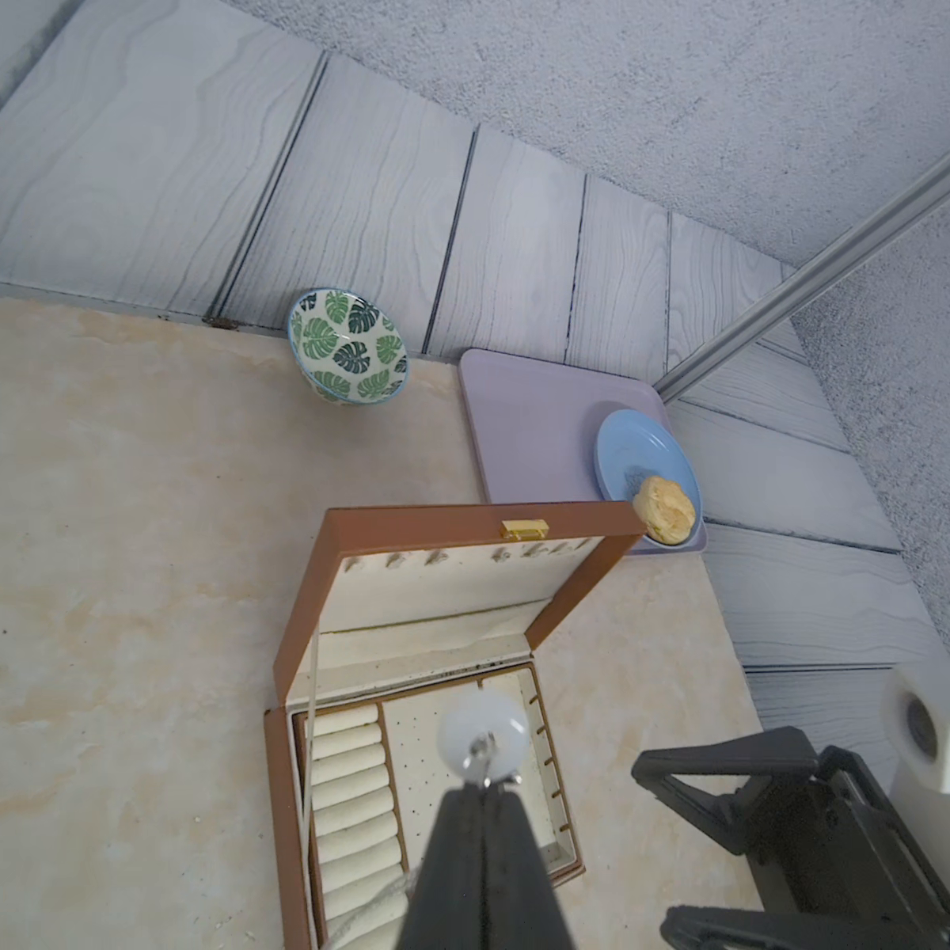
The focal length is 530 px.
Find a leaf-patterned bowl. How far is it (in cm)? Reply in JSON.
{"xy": [343, 338], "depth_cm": 55.6}
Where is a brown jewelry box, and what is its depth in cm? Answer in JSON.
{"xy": [433, 591], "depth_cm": 37.1}
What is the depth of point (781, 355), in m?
0.733
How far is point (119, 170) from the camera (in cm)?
38.7
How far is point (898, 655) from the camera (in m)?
0.646
